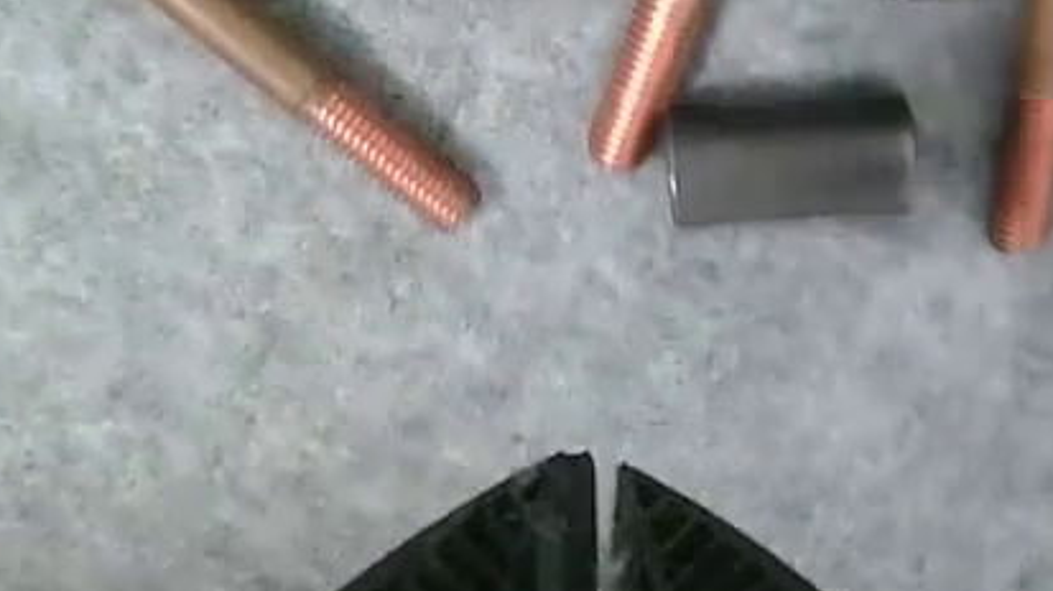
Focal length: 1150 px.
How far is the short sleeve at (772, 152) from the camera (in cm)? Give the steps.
Physical span ≈ 3.5 cm
Endpoints: (669, 158), (916, 145)
Apparent span = √((916 − 669)² + (158 − 145)²) = 247 px
Depth = focal length × physical span ÷ apparent span = 1150 × 3.5 ÷ 247 = 16.3 cm
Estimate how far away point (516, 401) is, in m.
0.20
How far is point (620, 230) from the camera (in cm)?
18.3
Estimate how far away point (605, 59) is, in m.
0.17
